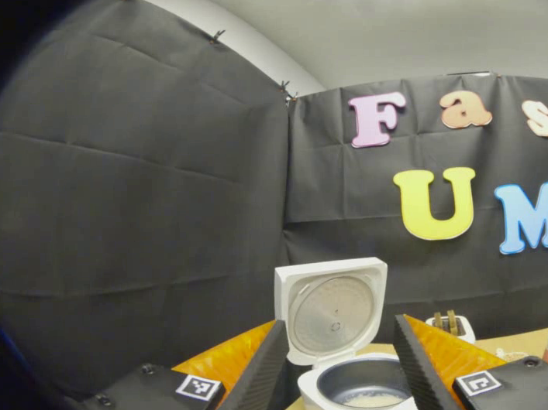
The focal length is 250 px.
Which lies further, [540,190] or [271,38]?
[271,38]

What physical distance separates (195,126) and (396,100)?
0.969 meters

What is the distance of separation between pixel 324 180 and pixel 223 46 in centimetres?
94.6

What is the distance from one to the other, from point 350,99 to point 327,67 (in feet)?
6.975

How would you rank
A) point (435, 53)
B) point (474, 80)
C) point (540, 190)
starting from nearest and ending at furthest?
point (540, 190) → point (474, 80) → point (435, 53)

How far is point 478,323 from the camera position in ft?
1.969

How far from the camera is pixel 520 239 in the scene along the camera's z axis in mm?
596

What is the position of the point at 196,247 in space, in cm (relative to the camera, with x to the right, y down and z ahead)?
(-27.2, 16.1, 81.6)

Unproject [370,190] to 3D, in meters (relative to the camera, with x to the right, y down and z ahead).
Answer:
(0.411, -0.072, 0.997)

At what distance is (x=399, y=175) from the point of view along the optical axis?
932 mm

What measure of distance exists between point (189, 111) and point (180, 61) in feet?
0.845

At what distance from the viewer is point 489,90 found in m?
0.798

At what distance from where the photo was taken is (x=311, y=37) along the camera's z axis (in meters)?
2.368

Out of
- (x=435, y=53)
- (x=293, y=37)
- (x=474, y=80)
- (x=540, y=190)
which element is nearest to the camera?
(x=540, y=190)

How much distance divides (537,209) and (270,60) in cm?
305.5

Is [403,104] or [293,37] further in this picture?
[293,37]

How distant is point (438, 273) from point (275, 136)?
1.091 metres

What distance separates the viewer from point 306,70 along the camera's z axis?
9.801 feet

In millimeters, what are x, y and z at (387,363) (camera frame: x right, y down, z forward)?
(196, 356, 350)

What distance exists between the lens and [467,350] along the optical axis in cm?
6.9

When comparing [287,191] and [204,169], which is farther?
[287,191]

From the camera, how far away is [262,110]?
4.068 ft

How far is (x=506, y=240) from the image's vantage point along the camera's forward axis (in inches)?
24.91
